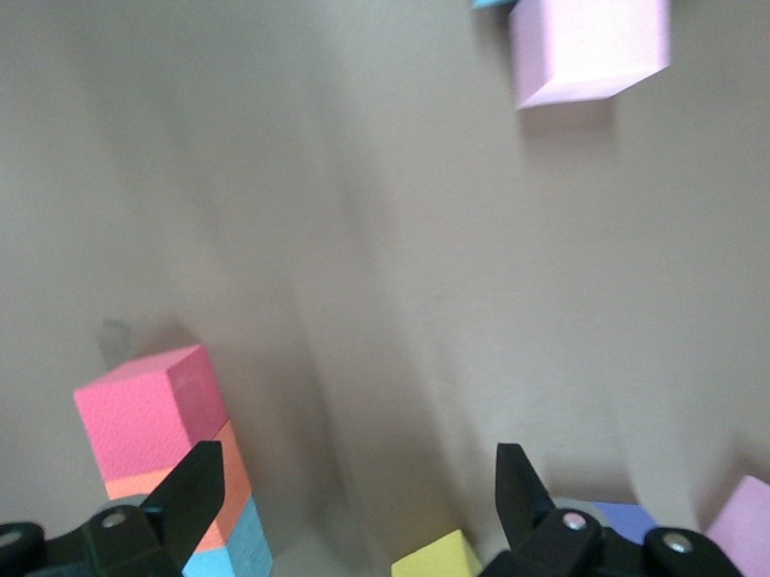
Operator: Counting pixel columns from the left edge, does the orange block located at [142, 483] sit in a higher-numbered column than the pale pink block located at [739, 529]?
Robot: no
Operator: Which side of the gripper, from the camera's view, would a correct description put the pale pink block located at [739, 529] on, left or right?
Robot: right
